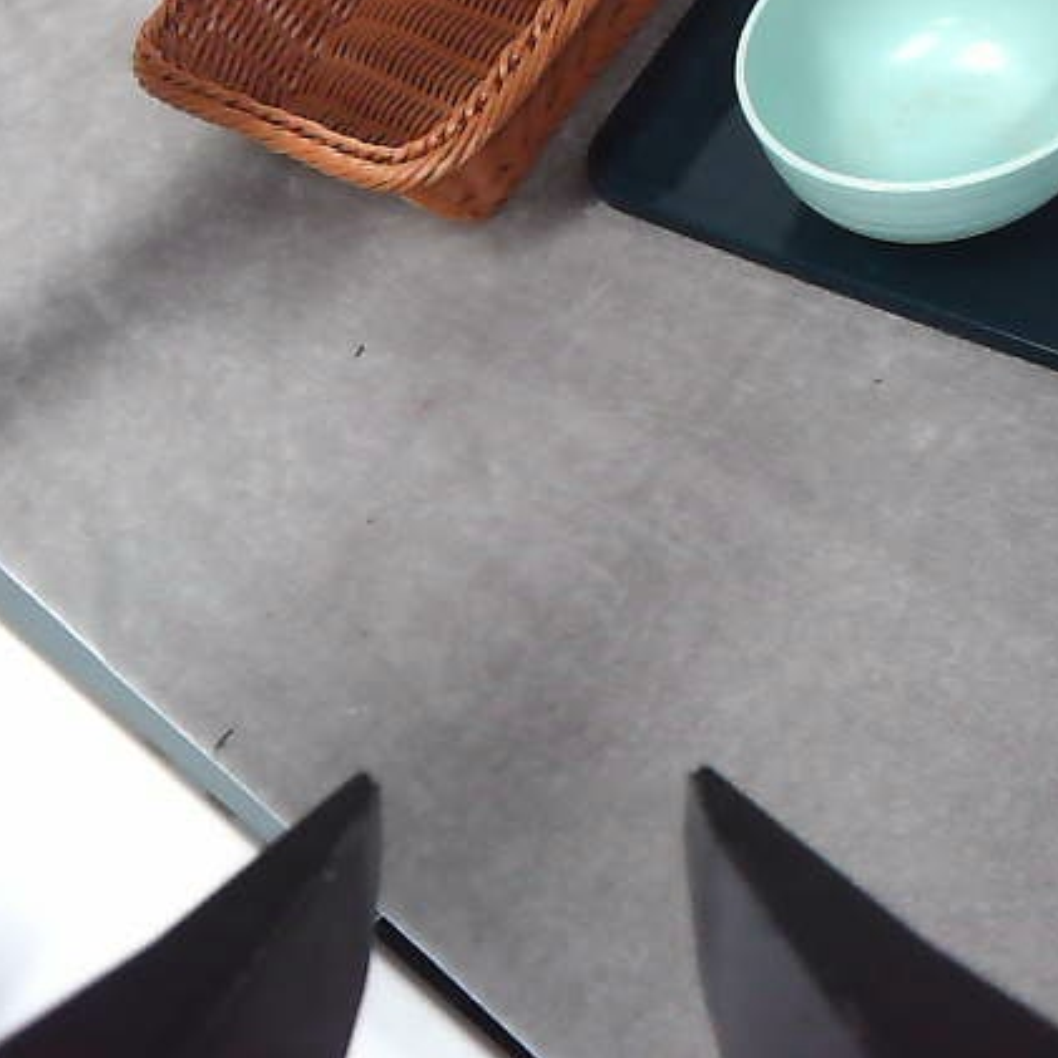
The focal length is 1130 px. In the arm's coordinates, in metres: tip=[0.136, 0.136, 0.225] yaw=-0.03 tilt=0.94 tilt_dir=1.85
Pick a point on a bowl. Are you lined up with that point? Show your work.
Bowl: at (948, 76)
Going straight down, the gripper lands at: (829, 1023)
Error right in the image: about 0.078 m
Error up in the image: about 0.297 m
Image right, in the arm's axes = (cos(yaw), sin(yaw)) = (cos(-0.03), sin(-0.03)) = (1.000, -0.030)
Image up, in the arm's axes = (-sin(yaw), cos(yaw)) = (0.030, 1.000)
Move = error right * image right + error up * image up = 0.078 * (1.000, -0.030) + 0.297 * (0.030, 1.000) = (0.087, 0.295) m
Goal = tip + move = (0.136, 0.136) + (0.087, 0.295) = (0.223, 0.431) m
Distance to move = sqrt(0.087^2 + 0.295^2) = 0.308 m
Lined up (within 0.02 m)? 0.308 >= 0.02, so no
